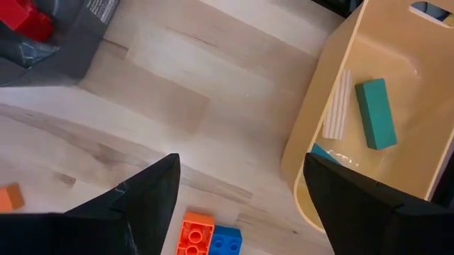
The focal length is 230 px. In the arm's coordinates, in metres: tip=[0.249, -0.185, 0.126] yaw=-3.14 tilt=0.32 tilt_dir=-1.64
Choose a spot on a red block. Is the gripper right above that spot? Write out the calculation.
Red block: at (197, 227)
Where the gripper would land: (233, 138)
Gap right in the picture ≈ -0.036 m
Gap up in the picture ≈ -0.089 m
Picture right, in the arm's axes = (cos(yaw), sin(yaw)) = (cos(-3.14), sin(-3.14)) = (-1.000, -0.002)
Picture up, in the arm's axes = (-sin(yaw), cos(yaw)) = (0.002, -1.000)
Move = gap right × picture right + gap up × picture up = -0.036 × (-1.000, -0.002) + (-0.089) × (0.002, -1.000) = (0.036, 0.089) m
Goal = tip + move = (0.249, -0.185) + (0.036, 0.089) = (0.285, -0.096) m
Length of the move = √(0.036² + 0.089²) = 0.096 m
Lined up (within 0.02 m)? 0.096 ≥ 0.02, so no
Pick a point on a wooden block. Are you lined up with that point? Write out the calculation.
Wooden block: at (336, 114)
Where the gripper would land: (233, 138)
Gap right in the picture ≈ 0.106 m
Gap up in the picture ≈ 0.026 m
Picture right, in the arm's axes = (cos(yaw), sin(yaw)) = (cos(-3.14), sin(-3.14)) = (-1.000, -0.002)
Picture up, in the arm's axes = (-sin(yaw), cos(yaw)) = (0.002, -1.000)
Move = gap right × picture right + gap up × picture up = 0.106 × (-1.000, -0.002) + 0.026 × (0.002, -1.000) = (-0.106, -0.026) m
Goal = tip + move = (0.249, -0.185) + (-0.106, -0.026) = (0.143, -0.211) m
Length of the move = √((-0.106)² + (-0.026)²) = 0.109 m
Lined up (within 0.02 m)? 0.109 ≥ 0.02, so no
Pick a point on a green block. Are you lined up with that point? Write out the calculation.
Green block: at (371, 91)
Where the gripper would land: (233, 138)
Gap right in the picture ≈ 0.143 m
Gap up in the picture ≈ 0.051 m
Picture right, in the arm's axes = (cos(yaw), sin(yaw)) = (cos(-3.14), sin(-3.14)) = (-1.000, -0.002)
Picture up, in the arm's axes = (-sin(yaw), cos(yaw)) = (0.002, -1.000)
Move = gap right × picture right + gap up × picture up = 0.143 × (-1.000, -0.002) + 0.051 × (0.002, -1.000) = (-0.143, -0.051) m
Goal = tip + move = (0.249, -0.185) + (-0.143, -0.051) = (0.106, -0.236) m
Length of the move = √((-0.143)² + (-0.051)²) = 0.152 m
Lined up (within 0.02 m)? 0.152 ≥ 0.02, so no
